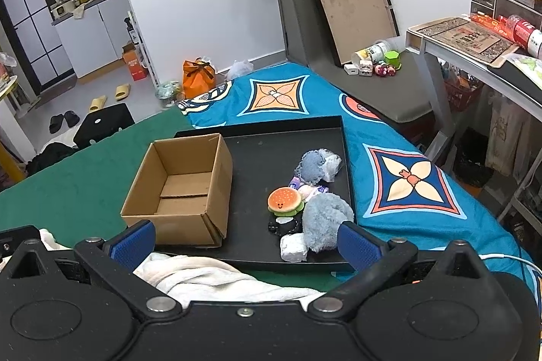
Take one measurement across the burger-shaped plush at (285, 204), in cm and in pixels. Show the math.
Actual size: about 5.1 cm
Endpoints: (285, 186), (285, 216)
Apparent size = 216 - 186 = 30 px
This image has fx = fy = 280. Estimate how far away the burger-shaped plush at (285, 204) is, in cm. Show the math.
Distance = focal length * actual size / apparent size = 280 * 5.1 / 30 = 47.6 cm
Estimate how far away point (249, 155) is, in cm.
62.8
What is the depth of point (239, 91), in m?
0.840
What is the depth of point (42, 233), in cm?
52.8
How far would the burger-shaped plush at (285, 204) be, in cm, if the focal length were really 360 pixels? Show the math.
Distance = focal length * actual size / apparent size = 360 * 5.1 / 30 = 61.2 cm
